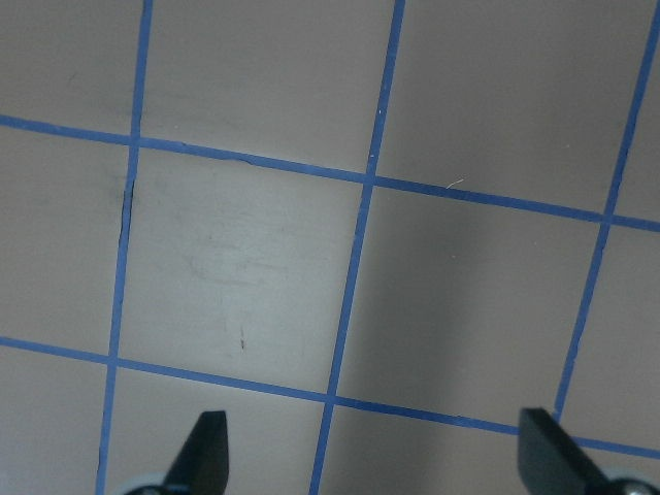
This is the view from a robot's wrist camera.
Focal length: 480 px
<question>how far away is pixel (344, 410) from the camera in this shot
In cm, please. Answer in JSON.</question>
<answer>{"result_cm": 51.7}</answer>
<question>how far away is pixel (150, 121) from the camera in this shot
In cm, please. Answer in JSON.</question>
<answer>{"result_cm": 48.1}</answer>
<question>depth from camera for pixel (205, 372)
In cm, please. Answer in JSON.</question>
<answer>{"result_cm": 51.8}</answer>
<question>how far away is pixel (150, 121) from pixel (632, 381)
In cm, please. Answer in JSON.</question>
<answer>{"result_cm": 56.7}</answer>
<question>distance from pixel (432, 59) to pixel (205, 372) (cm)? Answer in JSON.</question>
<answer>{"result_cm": 39.9}</answer>
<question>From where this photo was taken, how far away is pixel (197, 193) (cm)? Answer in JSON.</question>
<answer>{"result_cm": 48.9}</answer>
